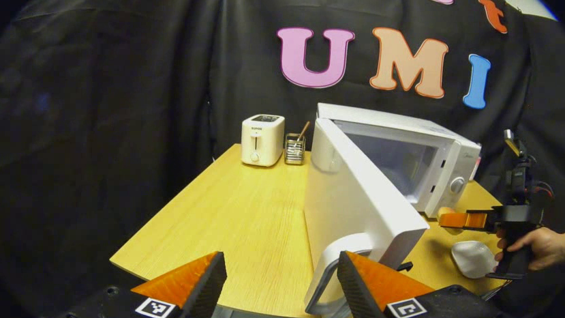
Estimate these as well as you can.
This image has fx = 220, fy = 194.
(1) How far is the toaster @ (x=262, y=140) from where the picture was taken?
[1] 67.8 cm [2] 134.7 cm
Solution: [1] 67.8 cm
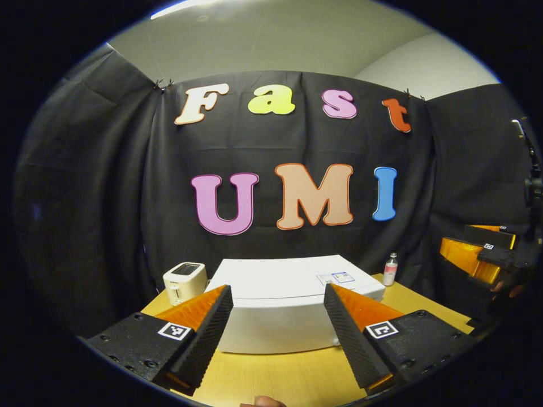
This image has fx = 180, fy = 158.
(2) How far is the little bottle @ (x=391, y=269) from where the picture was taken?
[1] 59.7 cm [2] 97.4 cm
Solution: [1] 59.7 cm
